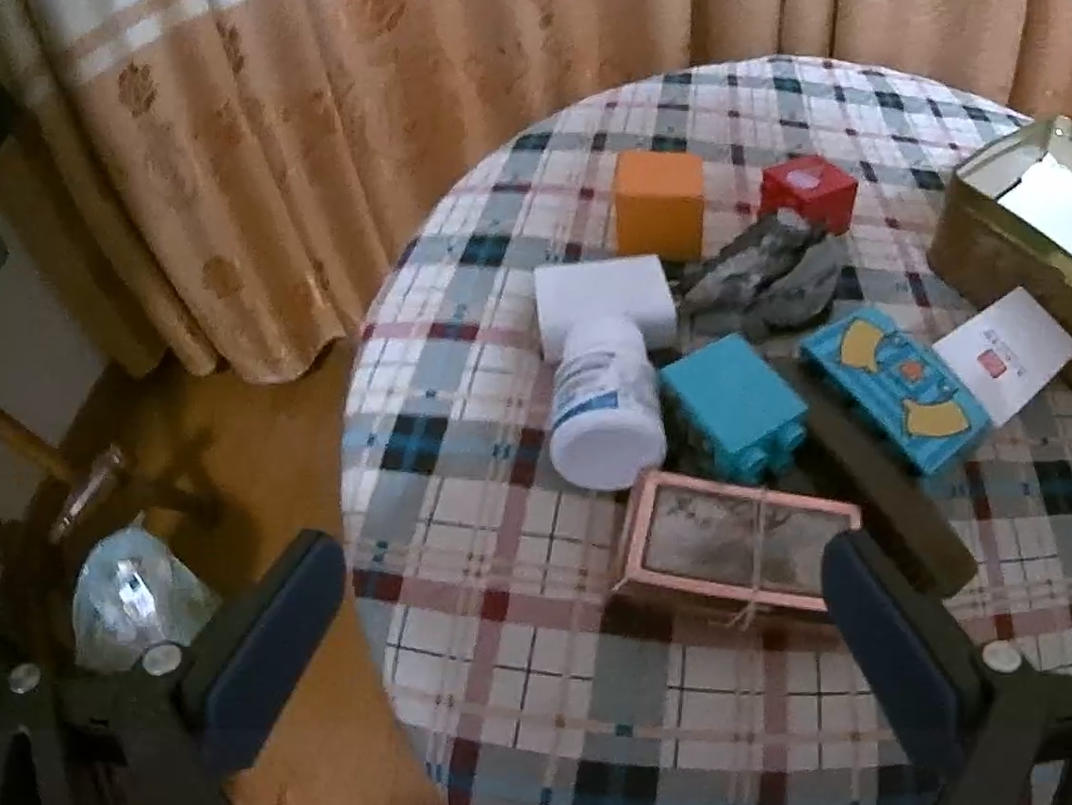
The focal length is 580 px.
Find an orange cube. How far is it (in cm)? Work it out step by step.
Location: (657, 188)
Opposite edges: (613, 205), (704, 205)
Span in the image = 704 - 613 = 91 px
Actual span ≈ 3.9 cm
Distance from the camera = focal length · actual span / span in the image = 580 · 3.9 / 91 = 24.9 cm
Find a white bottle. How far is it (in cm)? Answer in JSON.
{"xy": [605, 413], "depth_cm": 16.8}
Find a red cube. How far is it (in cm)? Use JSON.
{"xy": [814, 188], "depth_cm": 24.7}
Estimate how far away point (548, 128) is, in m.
0.34
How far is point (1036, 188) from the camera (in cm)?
28.0
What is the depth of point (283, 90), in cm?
55.7
